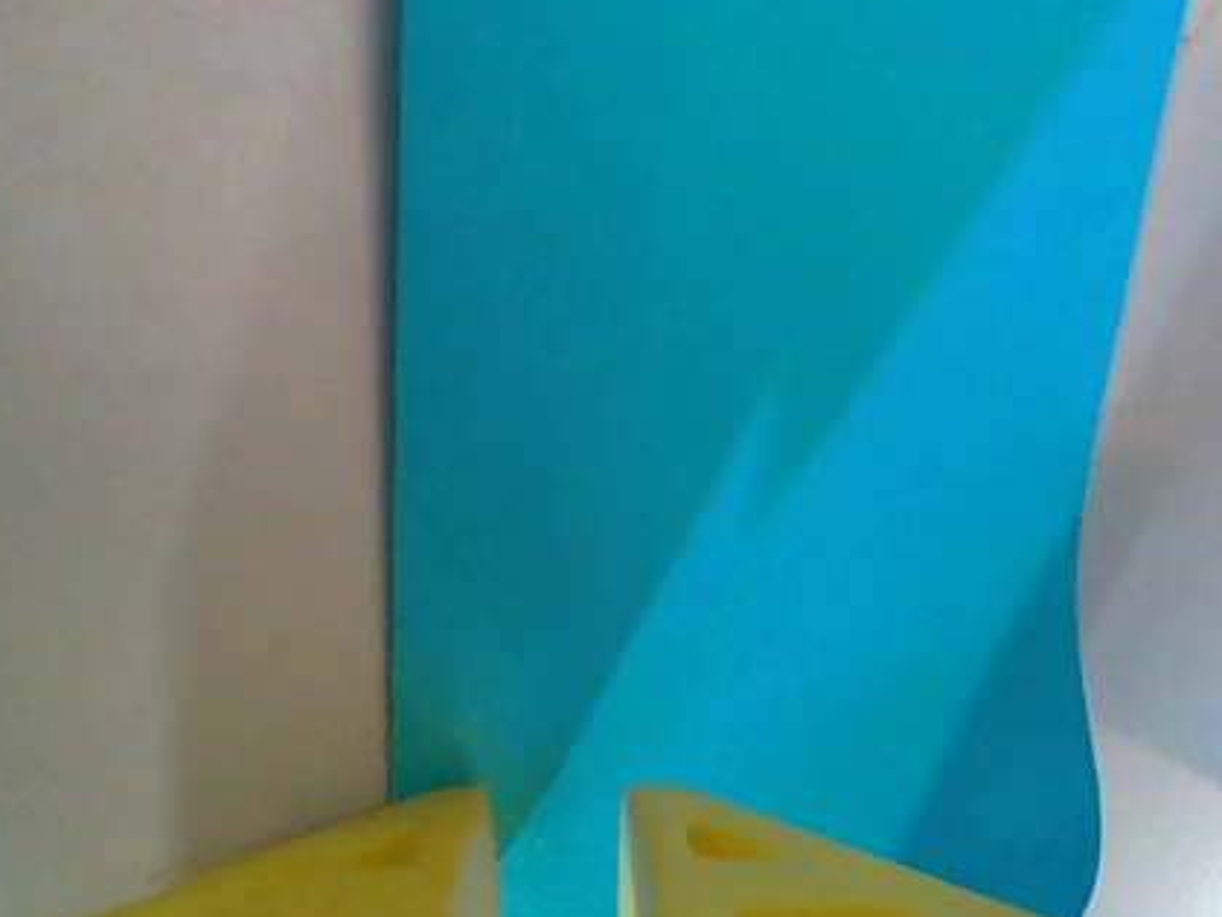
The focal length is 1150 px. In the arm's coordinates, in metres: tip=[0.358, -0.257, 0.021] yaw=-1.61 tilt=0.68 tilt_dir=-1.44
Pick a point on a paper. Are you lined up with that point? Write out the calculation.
Paper: at (772, 187)
Spot straight below the gripper: (524, 827)
Gap right in the image ~ 0.024 m
Gap up in the image ~ 0.050 m
Image right, in the arm's axes = (cos(yaw), sin(yaw)) = (cos(-1.61), sin(-1.61)) = (-0.039, -0.999)
Image up, in the arm's axes = (-sin(yaw), cos(yaw)) = (0.999, -0.039)
Move = gap right * image right + gap up * image up = 0.024 * (-0.039, -0.999) + 0.050 * (0.999, -0.039) = (0.049, -0.026) m
Target = tip + move = (0.358, -0.257) + (0.049, -0.026) = (0.407, -0.283) m
Length of the move = sqrt(0.049**2 + (-0.026)**2) = 0.055 m
Lined up (within 0.02 m)? 0.055 >= 0.02, so no
